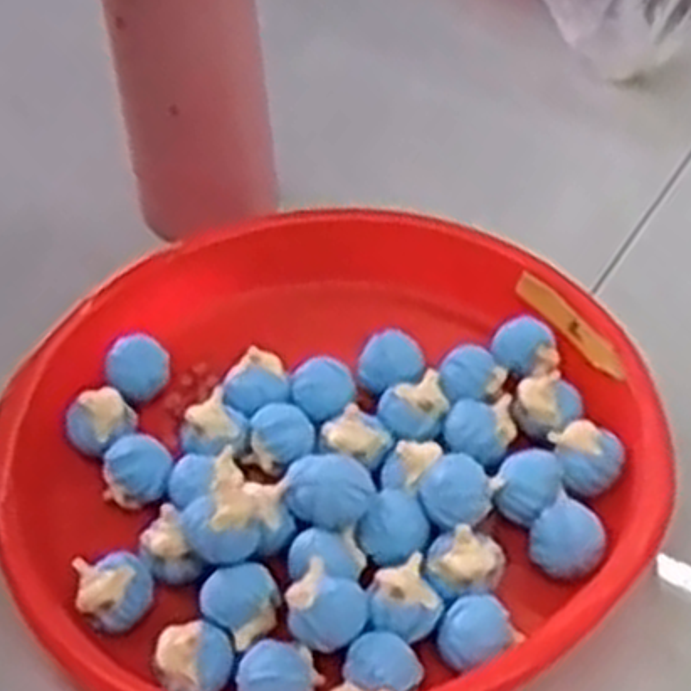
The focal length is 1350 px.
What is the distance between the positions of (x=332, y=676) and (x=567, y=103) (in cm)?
35.7

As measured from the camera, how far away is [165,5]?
0.56 m

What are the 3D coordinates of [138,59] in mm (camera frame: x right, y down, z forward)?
(-88, -122, 571)

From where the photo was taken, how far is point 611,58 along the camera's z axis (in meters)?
0.70

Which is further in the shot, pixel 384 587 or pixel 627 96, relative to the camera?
pixel 627 96

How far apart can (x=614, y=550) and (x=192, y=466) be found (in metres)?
0.16

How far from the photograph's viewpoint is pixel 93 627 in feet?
1.59

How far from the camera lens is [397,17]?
0.76 metres

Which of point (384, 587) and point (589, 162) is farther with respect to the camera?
point (589, 162)

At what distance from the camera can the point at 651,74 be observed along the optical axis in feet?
2.33

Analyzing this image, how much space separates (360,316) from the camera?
0.60 m

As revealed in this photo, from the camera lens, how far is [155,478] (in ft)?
1.71

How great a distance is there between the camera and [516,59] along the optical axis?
2.396 feet

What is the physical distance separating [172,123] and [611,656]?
0.29 meters

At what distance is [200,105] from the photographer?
596 mm

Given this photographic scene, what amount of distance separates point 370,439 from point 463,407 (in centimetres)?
4.0

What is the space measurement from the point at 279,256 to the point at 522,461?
148 mm

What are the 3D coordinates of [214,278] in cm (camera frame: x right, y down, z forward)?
(-5.8, -3.0, 59.9)

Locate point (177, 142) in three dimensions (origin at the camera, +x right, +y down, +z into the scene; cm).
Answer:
(-7.6, -9.2, 60.5)

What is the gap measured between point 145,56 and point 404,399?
0.18 meters
